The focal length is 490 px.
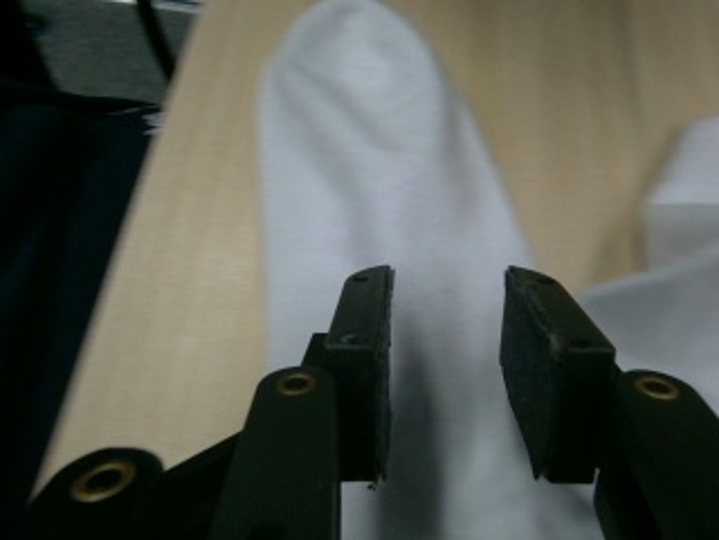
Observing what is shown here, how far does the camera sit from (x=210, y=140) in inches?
6.18

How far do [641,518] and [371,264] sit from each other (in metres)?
0.094

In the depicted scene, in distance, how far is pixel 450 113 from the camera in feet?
0.530

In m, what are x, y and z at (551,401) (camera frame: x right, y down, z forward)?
(0.029, 0.020, 0.071)

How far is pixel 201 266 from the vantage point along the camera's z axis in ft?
0.459

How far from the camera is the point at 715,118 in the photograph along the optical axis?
0.162 m

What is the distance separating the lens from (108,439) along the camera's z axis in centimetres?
12.2

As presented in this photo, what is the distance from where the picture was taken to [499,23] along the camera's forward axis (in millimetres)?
179

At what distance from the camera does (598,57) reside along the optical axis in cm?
17.3

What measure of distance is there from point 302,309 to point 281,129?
2.41 inches

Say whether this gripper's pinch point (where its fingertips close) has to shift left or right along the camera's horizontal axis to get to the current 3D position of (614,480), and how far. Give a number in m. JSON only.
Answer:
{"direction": "right", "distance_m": 0.017}

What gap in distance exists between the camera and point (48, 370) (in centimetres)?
18.0

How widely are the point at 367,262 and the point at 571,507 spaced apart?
81mm

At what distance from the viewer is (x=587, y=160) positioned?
15.5 cm

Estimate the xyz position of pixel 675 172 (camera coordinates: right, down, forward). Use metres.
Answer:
(0.104, -0.032, 0.152)

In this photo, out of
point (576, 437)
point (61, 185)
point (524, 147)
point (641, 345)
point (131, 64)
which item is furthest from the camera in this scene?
point (131, 64)

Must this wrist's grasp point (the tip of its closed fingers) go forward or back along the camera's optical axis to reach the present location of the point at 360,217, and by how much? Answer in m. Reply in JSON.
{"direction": "forward", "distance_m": 0.035}

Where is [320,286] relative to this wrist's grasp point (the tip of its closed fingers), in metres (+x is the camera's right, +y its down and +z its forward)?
(-0.029, -0.002, 0.026)

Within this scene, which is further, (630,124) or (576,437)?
(630,124)

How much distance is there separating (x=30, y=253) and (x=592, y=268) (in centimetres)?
19.8

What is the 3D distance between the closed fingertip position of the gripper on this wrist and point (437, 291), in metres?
0.026

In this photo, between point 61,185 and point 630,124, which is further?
point 61,185

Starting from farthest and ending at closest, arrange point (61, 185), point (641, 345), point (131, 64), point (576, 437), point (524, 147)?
1. point (131, 64)
2. point (61, 185)
3. point (524, 147)
4. point (641, 345)
5. point (576, 437)

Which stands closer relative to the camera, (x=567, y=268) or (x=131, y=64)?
(x=567, y=268)

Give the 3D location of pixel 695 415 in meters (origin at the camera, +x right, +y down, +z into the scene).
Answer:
(0.043, 0.019, 0.059)

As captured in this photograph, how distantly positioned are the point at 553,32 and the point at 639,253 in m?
0.092

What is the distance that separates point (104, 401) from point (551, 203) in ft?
0.445
